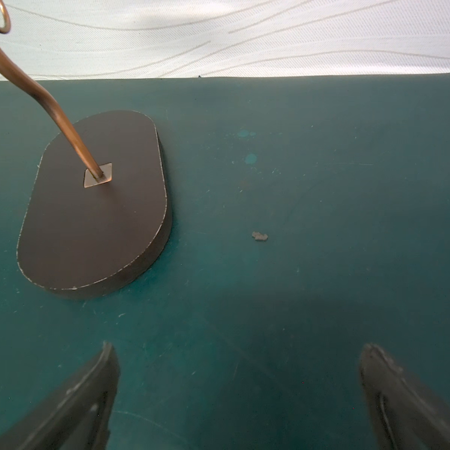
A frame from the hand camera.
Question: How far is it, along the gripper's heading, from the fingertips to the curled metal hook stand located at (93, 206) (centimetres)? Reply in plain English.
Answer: The gripper's remaining advance to be level with the curled metal hook stand located at (93, 206) is 14.3 cm.

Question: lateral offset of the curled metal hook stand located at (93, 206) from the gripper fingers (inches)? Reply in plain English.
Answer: The side-to-side move that centers the gripper on the curled metal hook stand located at (93, 206) is 5.0 in to the left.

